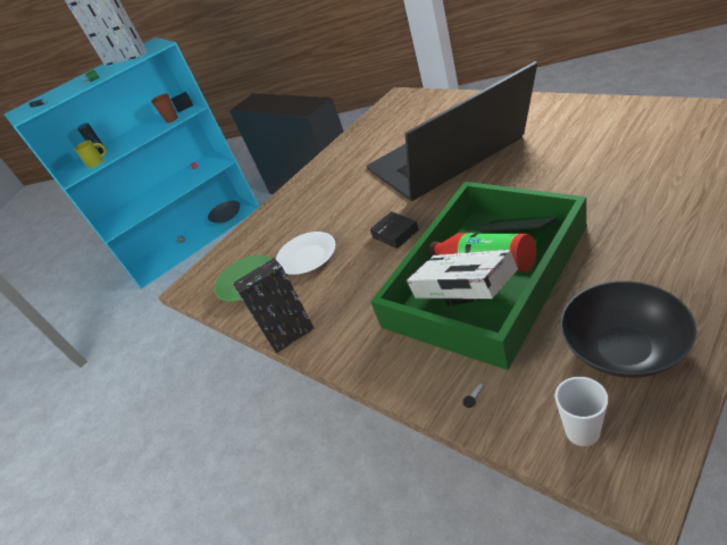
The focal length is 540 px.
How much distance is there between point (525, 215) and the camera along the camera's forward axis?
113.0 centimetres

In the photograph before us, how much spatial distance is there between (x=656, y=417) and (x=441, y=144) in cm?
71.1

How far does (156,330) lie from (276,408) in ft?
2.642

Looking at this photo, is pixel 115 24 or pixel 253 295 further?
pixel 115 24

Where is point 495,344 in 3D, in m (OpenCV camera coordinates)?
(0.210, 0.114, 0.854)

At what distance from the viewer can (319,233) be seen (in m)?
1.296

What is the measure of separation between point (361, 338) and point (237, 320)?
0.307 metres

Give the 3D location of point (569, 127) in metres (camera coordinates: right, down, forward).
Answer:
(0.518, -0.364, 1.352)

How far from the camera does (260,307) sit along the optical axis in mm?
994

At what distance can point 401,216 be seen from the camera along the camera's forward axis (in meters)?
1.234

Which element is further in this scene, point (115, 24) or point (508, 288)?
point (115, 24)

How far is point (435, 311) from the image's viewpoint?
40.29 inches

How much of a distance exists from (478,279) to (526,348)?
0.150 meters

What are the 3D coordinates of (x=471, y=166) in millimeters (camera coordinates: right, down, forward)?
(271, -266, 1346)

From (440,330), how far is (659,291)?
35.0 cm

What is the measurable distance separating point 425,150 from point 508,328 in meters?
0.507

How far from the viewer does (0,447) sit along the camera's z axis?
206.5 cm

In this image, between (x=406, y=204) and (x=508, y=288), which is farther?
(x=406, y=204)

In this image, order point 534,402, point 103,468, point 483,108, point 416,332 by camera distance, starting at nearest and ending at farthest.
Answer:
point 534,402 < point 416,332 < point 483,108 < point 103,468

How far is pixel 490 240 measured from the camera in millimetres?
967

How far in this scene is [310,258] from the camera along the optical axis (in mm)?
1258

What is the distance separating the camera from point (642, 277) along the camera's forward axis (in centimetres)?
94.6

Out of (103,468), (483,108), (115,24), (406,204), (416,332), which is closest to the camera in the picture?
(416,332)
